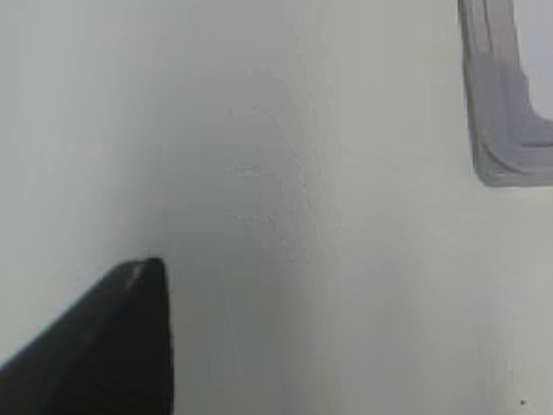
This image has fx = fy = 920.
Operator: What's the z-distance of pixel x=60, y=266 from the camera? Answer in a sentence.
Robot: Relative to the camera, pixel x=60, y=266 sits at a depth of 13.2 inches.
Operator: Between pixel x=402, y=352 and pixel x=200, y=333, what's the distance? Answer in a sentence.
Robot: Going straight from pixel x=402, y=352 to pixel x=200, y=333 covers 2.7 inches.
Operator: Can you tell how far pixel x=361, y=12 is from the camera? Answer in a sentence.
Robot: Pixel x=361, y=12 appears at a camera distance of 13.9 inches.
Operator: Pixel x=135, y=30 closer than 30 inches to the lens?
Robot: Yes.
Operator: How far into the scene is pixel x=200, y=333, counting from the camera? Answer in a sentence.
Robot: The camera's distance to pixel x=200, y=333 comes out to 12.8 inches.
